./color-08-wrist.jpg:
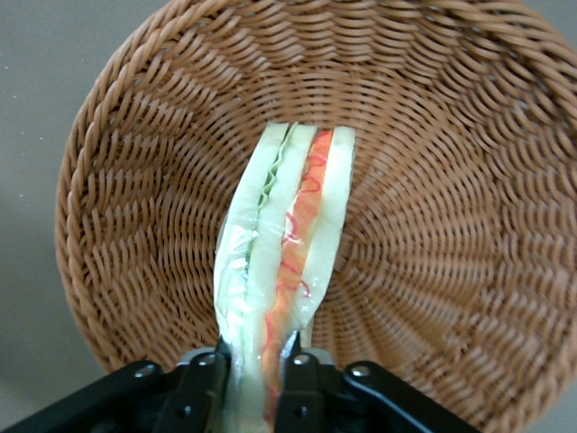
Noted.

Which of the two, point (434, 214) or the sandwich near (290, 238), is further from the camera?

Probably point (434, 214).

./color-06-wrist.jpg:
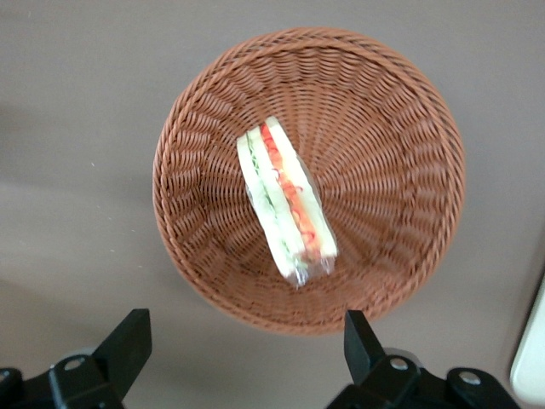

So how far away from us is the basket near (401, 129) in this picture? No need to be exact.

It's roughly 33 cm from the lens.

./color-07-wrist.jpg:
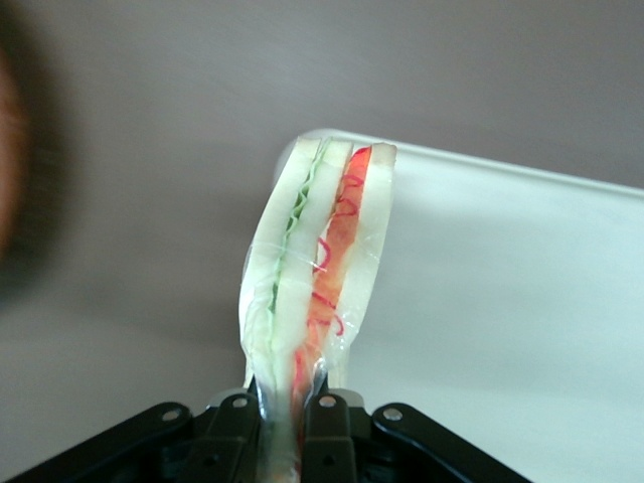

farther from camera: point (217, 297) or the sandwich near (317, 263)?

Point (217, 297), it's more distant.

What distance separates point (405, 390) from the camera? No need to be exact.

It's 30 cm away.

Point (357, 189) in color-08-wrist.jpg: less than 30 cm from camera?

Yes.

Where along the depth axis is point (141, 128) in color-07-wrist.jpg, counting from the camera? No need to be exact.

It's roughly 26 cm from the lens.

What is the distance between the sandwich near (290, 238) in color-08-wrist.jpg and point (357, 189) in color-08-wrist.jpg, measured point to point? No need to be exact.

8 cm or so.

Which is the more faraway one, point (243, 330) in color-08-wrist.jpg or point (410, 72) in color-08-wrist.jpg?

Probably point (410, 72) in color-08-wrist.jpg.

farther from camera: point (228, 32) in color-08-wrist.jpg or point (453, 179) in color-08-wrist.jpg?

Point (453, 179) in color-08-wrist.jpg, I'd say.

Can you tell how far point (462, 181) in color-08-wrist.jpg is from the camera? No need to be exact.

21 cm.

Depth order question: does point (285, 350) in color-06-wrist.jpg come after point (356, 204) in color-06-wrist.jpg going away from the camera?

Yes.

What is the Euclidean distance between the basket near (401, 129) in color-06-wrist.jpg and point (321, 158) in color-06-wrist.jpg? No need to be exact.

It's about 8 cm.

